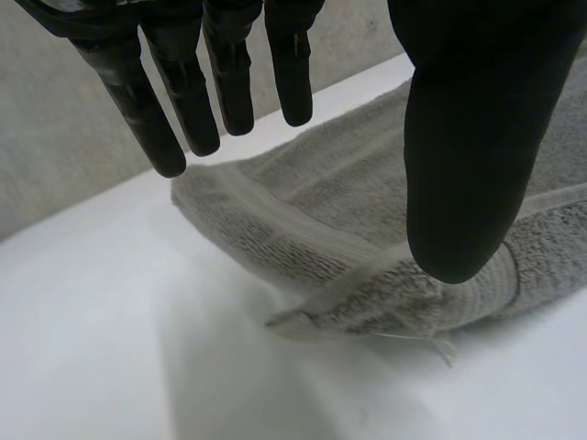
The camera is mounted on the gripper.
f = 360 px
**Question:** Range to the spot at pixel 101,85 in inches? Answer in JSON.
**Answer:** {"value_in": 21.8}

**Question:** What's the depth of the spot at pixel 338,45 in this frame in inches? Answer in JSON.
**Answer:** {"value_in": 27.3}

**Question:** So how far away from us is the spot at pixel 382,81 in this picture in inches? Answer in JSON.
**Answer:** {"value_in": 25.7}

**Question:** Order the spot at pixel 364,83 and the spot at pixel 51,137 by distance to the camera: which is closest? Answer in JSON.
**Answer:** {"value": "spot at pixel 51,137"}

